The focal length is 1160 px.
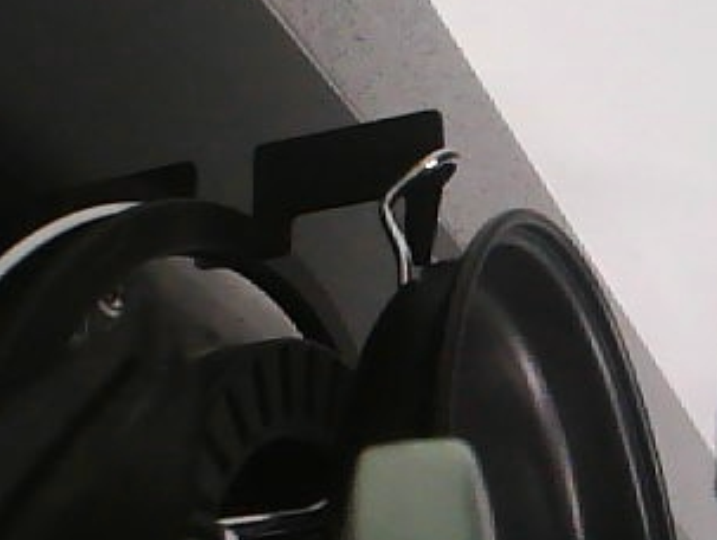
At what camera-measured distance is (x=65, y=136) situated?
0.257 m

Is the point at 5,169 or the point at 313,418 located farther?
the point at 313,418

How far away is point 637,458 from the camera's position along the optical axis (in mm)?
304

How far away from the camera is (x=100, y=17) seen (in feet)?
0.894

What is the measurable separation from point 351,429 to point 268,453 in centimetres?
5.4

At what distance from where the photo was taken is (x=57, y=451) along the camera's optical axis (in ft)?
0.302

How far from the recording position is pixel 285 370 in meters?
0.253

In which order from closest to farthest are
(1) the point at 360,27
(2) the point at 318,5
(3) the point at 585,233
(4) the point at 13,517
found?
1. (4) the point at 13,517
2. (2) the point at 318,5
3. (1) the point at 360,27
4. (3) the point at 585,233

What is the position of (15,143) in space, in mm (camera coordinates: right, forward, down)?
(-69, 244, -26)

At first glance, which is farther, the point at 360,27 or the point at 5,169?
the point at 360,27

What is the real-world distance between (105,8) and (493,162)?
26.2cm

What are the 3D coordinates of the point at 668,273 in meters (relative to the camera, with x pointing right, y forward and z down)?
(0.175, 0.646, 0.003)

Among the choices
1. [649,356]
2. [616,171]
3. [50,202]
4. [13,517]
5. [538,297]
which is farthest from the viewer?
[649,356]

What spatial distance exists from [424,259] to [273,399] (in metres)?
0.048

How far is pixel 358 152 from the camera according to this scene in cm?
27.7

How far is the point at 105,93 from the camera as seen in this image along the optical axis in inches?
10.67

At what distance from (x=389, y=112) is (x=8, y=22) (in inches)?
7.36

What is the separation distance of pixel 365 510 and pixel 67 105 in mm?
164

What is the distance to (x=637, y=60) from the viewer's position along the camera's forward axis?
0.488 meters

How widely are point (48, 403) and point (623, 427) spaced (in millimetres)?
228

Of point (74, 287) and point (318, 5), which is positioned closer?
point (74, 287)

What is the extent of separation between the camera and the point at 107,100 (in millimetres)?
272

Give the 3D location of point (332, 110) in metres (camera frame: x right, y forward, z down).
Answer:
(-0.008, 0.365, -0.050)
